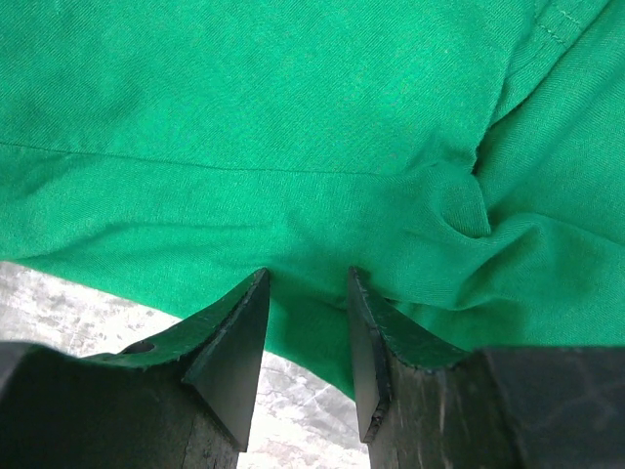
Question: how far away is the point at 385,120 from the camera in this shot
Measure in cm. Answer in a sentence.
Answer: Its depth is about 12.8 centimetres.

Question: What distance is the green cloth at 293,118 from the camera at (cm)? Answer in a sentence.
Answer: The camera is 13.3 centimetres from the green cloth at 293,118.

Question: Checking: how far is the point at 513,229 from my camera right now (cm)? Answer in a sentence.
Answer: The point at 513,229 sits about 12.7 centimetres away.

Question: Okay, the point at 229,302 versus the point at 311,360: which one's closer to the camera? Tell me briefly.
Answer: Looks like the point at 229,302.

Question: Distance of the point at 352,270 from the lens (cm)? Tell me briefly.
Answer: About 14.0 centimetres.

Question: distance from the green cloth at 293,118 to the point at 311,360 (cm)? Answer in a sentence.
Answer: It comes to 9.4 centimetres.

